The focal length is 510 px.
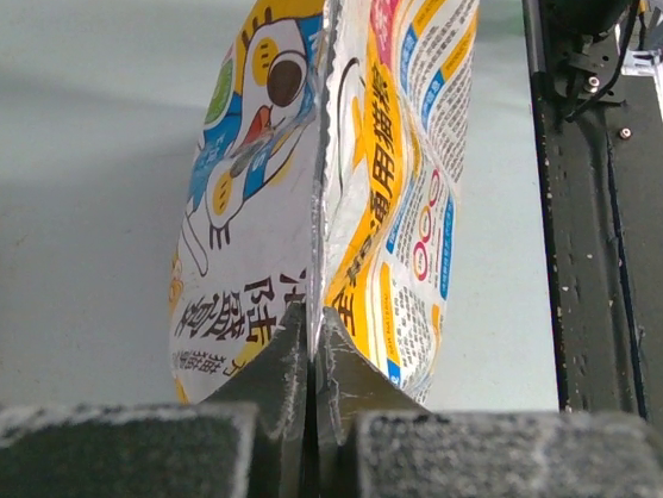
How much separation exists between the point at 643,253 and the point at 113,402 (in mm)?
441

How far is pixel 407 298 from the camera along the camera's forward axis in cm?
21.2

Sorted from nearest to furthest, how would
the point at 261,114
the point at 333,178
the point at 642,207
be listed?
the point at 333,178
the point at 261,114
the point at 642,207

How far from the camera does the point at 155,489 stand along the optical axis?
0.100 feet

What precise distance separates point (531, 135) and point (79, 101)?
406mm

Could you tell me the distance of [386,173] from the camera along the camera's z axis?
183mm

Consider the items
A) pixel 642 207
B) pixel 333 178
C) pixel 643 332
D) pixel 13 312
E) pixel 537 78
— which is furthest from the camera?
pixel 537 78

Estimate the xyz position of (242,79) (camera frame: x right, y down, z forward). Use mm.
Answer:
(-47, -89, 268)

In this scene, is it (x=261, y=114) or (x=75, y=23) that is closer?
(x=261, y=114)

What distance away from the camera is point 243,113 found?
0.26 meters

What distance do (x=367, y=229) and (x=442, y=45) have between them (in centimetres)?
12.7

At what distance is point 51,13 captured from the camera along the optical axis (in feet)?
1.54

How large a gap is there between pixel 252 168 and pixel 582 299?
0.33 metres

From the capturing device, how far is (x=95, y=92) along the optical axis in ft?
1.46

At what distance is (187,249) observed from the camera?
0.803 feet

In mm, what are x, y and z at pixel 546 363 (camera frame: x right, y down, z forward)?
(169, 90, 403)

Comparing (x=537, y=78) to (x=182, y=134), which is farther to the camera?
(x=537, y=78)

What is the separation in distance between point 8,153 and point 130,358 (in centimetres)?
20.6

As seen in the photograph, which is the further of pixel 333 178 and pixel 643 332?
pixel 643 332

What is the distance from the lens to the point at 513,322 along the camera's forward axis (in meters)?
0.41

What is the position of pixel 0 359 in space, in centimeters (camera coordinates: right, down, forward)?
(-24.2, 8.0, 36.5)

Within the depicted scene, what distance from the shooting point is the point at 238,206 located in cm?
21.2

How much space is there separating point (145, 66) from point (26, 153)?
5.03 inches
